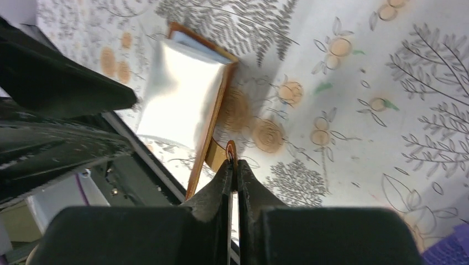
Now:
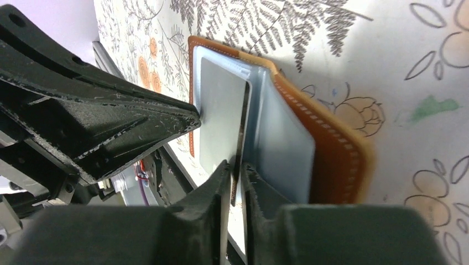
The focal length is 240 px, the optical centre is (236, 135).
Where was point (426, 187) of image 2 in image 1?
[319, 126]
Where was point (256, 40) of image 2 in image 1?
[232, 46]
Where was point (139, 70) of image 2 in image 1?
[100, 60]
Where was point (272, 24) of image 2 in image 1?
[244, 38]
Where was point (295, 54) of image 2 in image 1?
[257, 57]
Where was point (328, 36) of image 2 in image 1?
[277, 49]
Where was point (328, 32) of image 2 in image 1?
[278, 47]
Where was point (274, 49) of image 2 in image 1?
[244, 53]
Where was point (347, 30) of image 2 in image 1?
[287, 47]
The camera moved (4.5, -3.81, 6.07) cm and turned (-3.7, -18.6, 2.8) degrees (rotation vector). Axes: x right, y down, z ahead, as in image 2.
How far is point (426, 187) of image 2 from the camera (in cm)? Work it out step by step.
Match in image 1: (319, 126)
Lens distortion: small
With the camera's turn undone = (319, 126) rotated by (3.7, 18.6, -2.8) degrees = (421, 100)
Shift in y = 100 - 187 = -87 px
Pixels from centre = 100 - 135 = -35 px
Depth = (focal length * move down - pixels from centre * move ahead) / shift = (240 * (-3.81) - (-35) * 6.07) / (-87) = (-914.4 - (-212.45)) / (-87) = -701.95 / (-87) = 8.1 cm
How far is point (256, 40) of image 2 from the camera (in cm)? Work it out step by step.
Match in image 1: (232, 46)
Lens distortion: small
With the camera's turn undone = (232, 46) rotated by (3.7, 18.6, -2.8) degrees = (308, 21)
Shift in x = 308 - 256 = 52 px
Pixels from centre = 308 - 236 = 72 px
Depth = (focal length * move right - pixels from centre * move ahead) / shift = (240 * 4.5 - 72 * 6.07) / 52 = (1080 - 437.04) / 52 = 642.96 / 52 = 12.4 cm
